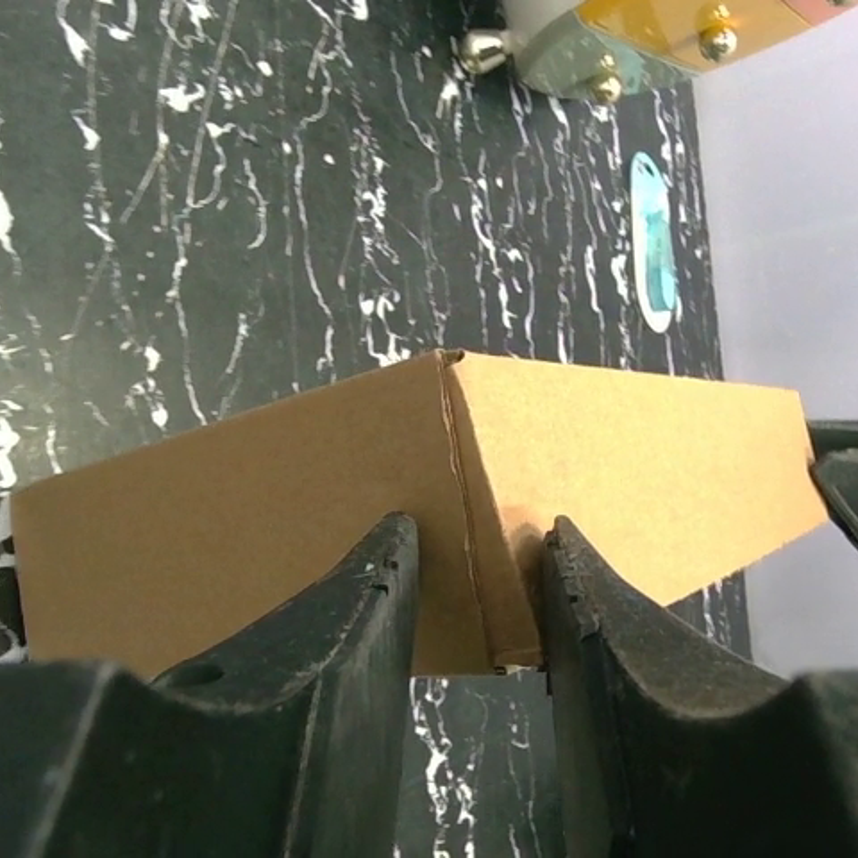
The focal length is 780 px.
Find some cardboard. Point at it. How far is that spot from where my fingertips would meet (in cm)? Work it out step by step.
Where the fingertips would meet: pixel (474, 528), depth: about 14.9 cm
Cardboard: pixel (186, 531), depth: about 18.0 cm
Forward = object depth - fingertip depth = 18.0 - 14.9 = 3.1 cm
Right of the fingertips: about -6.8 cm
Down from the fingertips: about 0.5 cm
Total distance = sqrt(forward^2 + right^2 + down^2) = sqrt(3.1^2 + (-6.8)^2 + 0.5^2) = 7.5 cm
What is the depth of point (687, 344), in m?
0.749
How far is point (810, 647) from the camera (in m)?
0.814
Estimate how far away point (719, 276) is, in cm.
87.3
